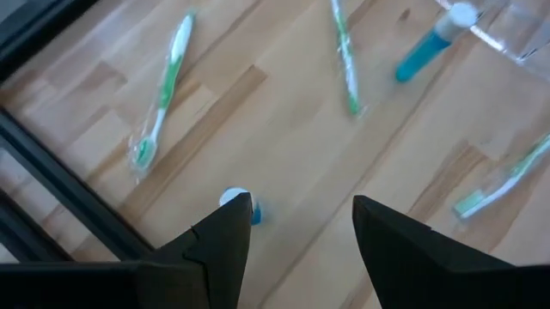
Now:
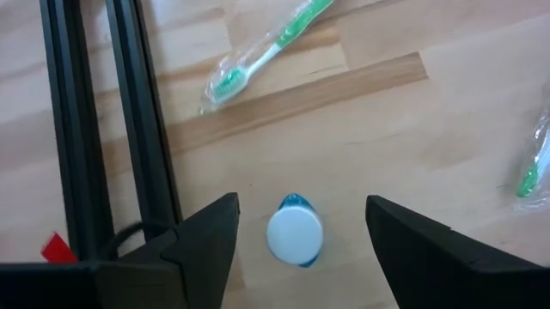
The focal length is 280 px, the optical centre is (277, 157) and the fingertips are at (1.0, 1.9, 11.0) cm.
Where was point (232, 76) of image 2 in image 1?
[144, 146]
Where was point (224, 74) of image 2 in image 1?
[137, 148]
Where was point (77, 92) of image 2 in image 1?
[23, 227]
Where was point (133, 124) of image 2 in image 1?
[91, 221]
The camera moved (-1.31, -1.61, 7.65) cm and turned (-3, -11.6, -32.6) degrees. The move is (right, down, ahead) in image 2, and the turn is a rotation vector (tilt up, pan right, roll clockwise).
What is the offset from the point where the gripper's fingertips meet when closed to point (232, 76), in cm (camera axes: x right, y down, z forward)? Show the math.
In image 1: (144, 146)
Lens distortion: small
Corrected for the turn = (144, 146) rotated by (3, 11.6, 32.6) degrees = (233, 82)
Shift in y = 82 - 76 = 6 px, too small to triangulate
Depth ~ 19.9 cm
Right of the camera = (x - centre x) * depth / focal length = (232 - 277) * 19.9 / 280 = -3.2 cm
Down from the camera = (y - centre y) * depth / focal length = (76 - 157) * 19.9 / 280 = -5.8 cm
From the fingertips = (right, down, depth) - fingertips = (-3.2, -5.8, 19.9) - (1.0, 1.9, 11.0) = (-4.2, -7.7, 8.9) cm
Between the fingers? no
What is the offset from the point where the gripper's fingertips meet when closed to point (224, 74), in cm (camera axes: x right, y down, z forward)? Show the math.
In image 1: (137, 148)
Lens distortion: small
Corrected for the turn = (137, 148) rotated by (3, 11.6, 32.6) degrees = (227, 81)
Shift in y = 81 - 74 = 7 px, too small to triangulate
Depth ~ 20.6 cm
Right of the camera = (x - centre x) * depth / focal length = (224 - 277) * 20.6 / 280 = -3.9 cm
Down from the camera = (y - centre y) * depth / focal length = (74 - 157) * 20.6 / 280 = -6.1 cm
From the fingertips = (right, down, depth) - fingertips = (-3.9, -6.1, 20.6) - (1.0, 1.9, 11.0) = (-4.9, -8.0, 9.6) cm
Between the fingers? no
